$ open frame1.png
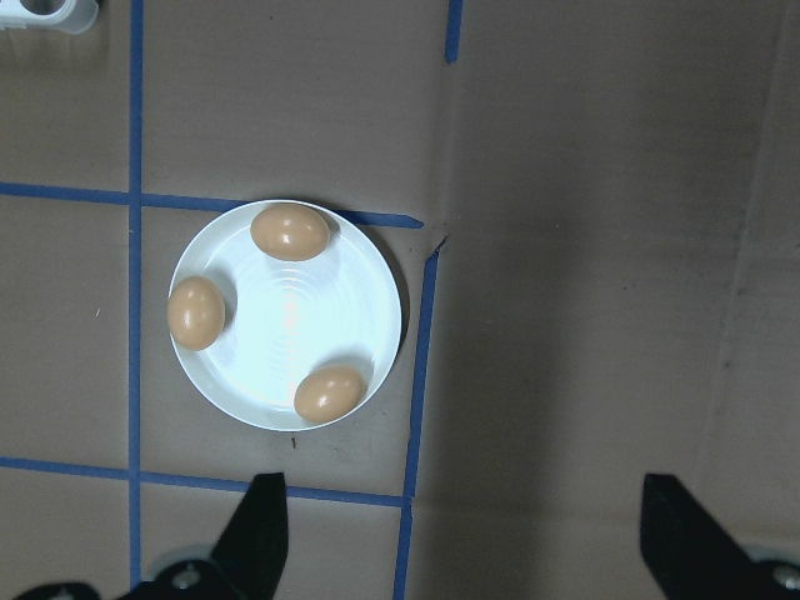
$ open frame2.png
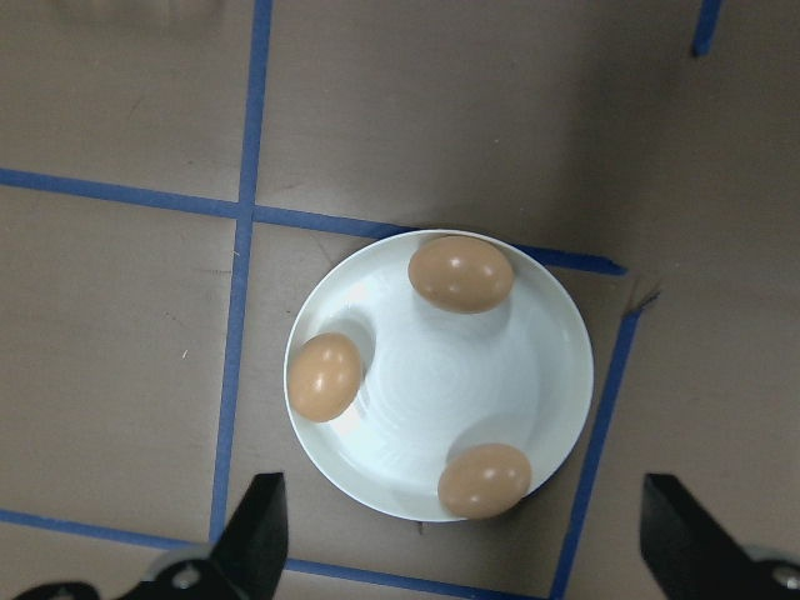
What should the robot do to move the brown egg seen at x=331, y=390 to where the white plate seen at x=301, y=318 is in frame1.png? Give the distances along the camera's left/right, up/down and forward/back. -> Left: 2.8 centimeters, up: 5.4 centimeters and forward: 2.8 centimeters.
